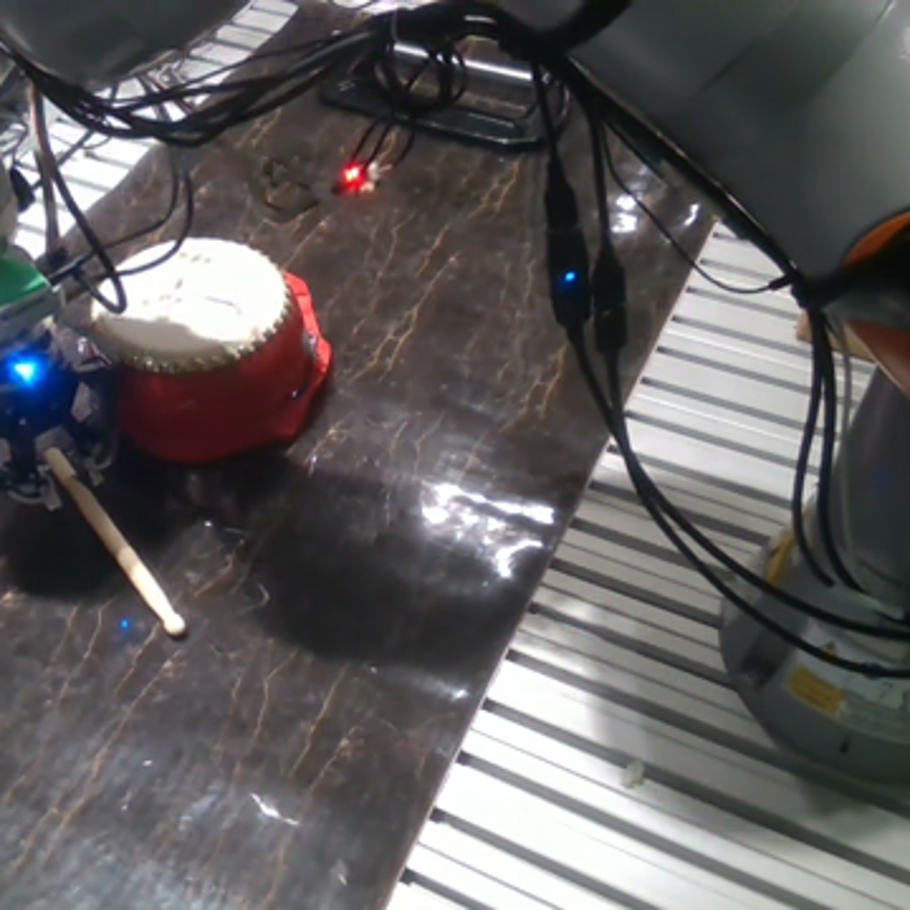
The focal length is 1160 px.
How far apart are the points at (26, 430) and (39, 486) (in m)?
0.063
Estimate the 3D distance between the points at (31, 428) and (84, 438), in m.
0.047
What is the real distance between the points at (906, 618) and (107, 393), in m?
0.589
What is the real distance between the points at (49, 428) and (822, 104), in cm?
61.9
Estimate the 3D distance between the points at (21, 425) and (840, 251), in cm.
60.1
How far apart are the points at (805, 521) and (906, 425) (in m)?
0.189
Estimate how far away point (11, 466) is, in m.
0.916
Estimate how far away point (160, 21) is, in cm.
56.8
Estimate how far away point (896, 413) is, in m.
0.535
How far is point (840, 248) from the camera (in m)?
0.510
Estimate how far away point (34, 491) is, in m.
0.933
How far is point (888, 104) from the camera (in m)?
0.481
